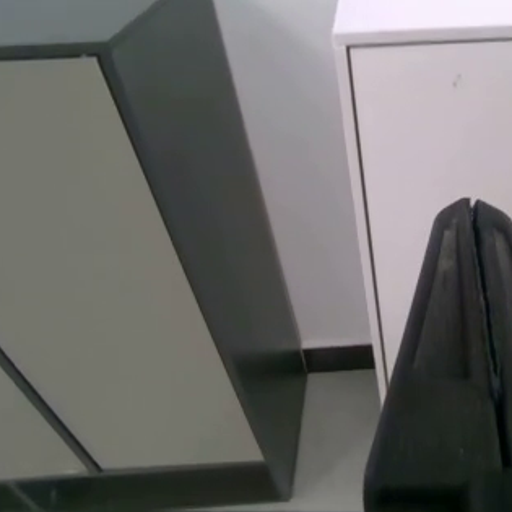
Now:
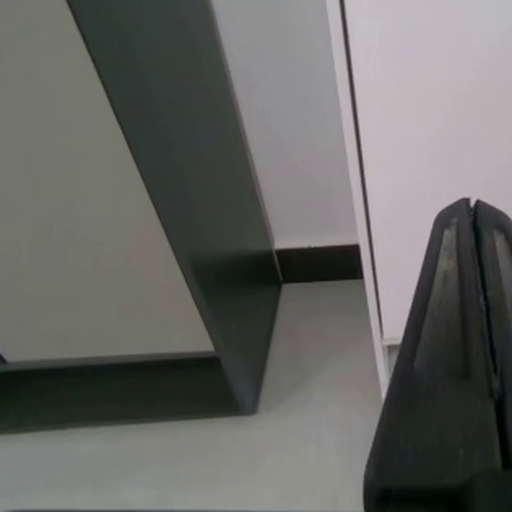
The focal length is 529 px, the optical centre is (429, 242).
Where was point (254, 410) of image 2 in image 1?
[289, 496]
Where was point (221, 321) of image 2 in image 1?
[269, 435]
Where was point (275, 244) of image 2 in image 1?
[302, 344]
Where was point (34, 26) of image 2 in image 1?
[157, 279]
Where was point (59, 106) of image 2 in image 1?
[167, 320]
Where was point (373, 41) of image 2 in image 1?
[393, 282]
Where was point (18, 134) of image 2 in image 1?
[136, 336]
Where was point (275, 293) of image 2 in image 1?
[302, 384]
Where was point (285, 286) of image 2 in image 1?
[310, 377]
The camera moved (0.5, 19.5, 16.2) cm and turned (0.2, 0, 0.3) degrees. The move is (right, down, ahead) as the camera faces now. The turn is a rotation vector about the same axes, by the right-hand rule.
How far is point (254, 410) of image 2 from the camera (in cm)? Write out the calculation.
Same point in image 1: (289, 496)
Lens distortion: small
With the camera's turn undone = (289, 496) rotated by (-0.2, 0, -0.3) degrees = (290, 499)
Disparity in y = 499 - 410 = 89 px
Pixels from centre = 499 - 242 = 257 px
Depth = (focal length × move down - pixels from centre × move ahead) / disparity = (529 × 19.5 - 257 × 16.2) / 89 = (10315.5 - 4163.4) / 89 = 6152.1 / 89 = 69.1 cm
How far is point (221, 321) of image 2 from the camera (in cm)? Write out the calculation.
Same point in image 1: (269, 435)
Lens distortion: small
With the camera's turn undone = (269, 435) rotated by (-0.2, 0, -0.3) degrees = (270, 438)
Disparity in y = 438 - 321 = 117 px
Pixels from centre = 438 - 242 = 196 px
Depth = (focal length × move down - pixels from centre × move ahead) / disparity = (529 × 19.5 - 196 × 16.2) / 117 = (10315.5 - 3175.2) / 117 = 7140.3 / 117 = 61.0 cm
